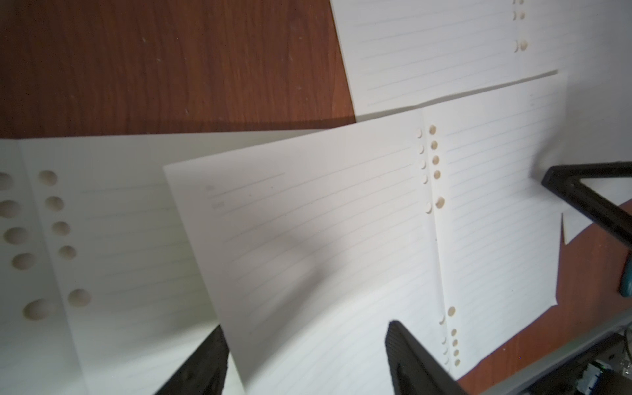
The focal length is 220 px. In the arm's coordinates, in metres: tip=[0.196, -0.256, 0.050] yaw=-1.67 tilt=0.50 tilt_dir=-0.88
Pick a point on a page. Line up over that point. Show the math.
Page: at (308, 221)
Spot straight below the gripper: (291, 288)
Error right in the picture ≈ 0.010 m
Error up in the picture ≈ 0.036 m
Picture right, in the arm's axes = (cos(yaw), sin(yaw)) = (cos(-1.67), sin(-1.67)) = (-0.099, -0.995)
Picture up, in the arm's axes = (-sin(yaw), cos(yaw)) = (0.995, -0.099)
Move = error right × picture right + error up × picture up = 0.010 × (-0.099, -0.995) + 0.036 × (0.995, -0.099) = (0.035, -0.014) m
New position = tip + move = (0.196, -0.256) + (0.035, -0.014) = (0.231, -0.270) m
Distance to move = √(0.035² + (-0.014)²) = 0.038 m
Lined up already (within 0.02 m)? 0.038 ≥ 0.02, so no
